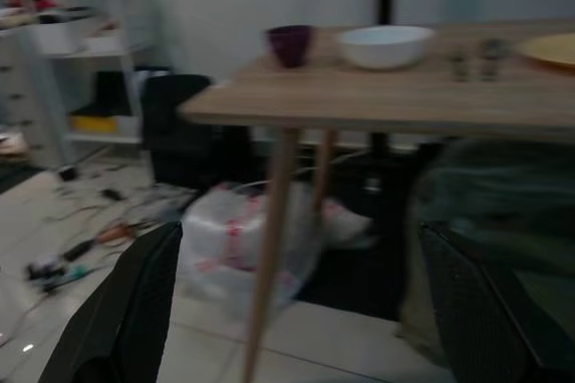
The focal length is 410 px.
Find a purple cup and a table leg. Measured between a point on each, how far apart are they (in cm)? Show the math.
Purple cup: pixel (289, 42), depth ≈ 71.9 cm
Table leg: pixel (282, 160), depth ≈ 69.2 cm
Gap across the image ≈ 21.0 cm
Depth gap = 71.9 − 69.2 = 2.7 cm
Straight-line distance = √(gap across the image² + depth gap²) = √(21.0² + 2.7²) = 21.2 cm
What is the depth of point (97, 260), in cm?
141.1
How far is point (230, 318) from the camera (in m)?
1.109
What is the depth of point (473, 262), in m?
0.088
